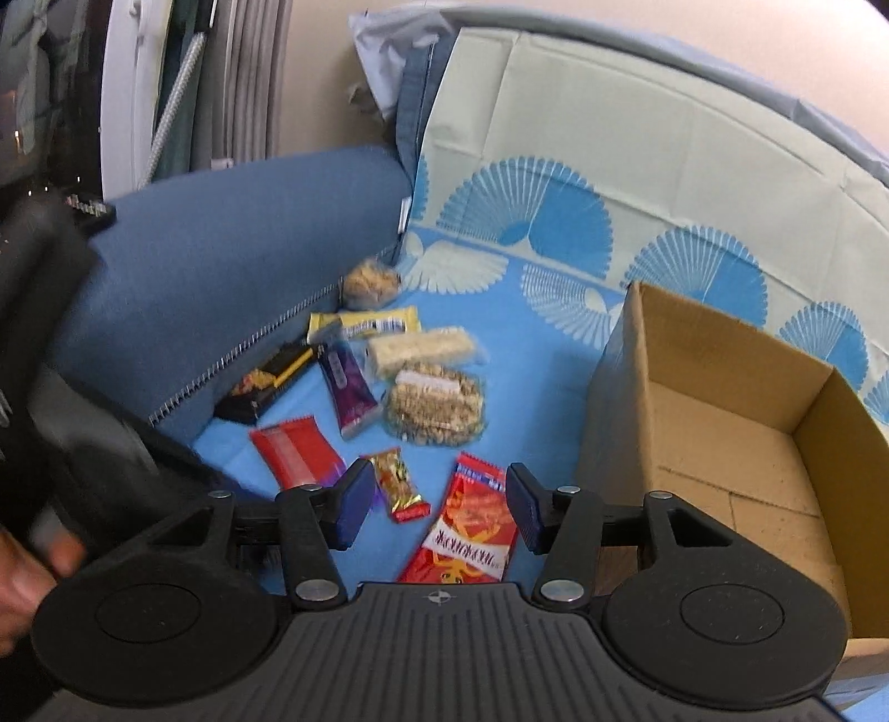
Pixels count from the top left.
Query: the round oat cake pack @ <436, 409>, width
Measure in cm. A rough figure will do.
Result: 8 cm
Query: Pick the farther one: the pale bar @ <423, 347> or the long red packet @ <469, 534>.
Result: the pale bar
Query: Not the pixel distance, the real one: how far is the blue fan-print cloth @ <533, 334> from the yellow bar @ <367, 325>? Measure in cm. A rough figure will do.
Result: 21 cm
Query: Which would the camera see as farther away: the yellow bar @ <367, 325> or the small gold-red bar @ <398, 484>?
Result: the yellow bar
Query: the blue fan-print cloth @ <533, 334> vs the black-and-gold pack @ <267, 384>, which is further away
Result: the blue fan-print cloth
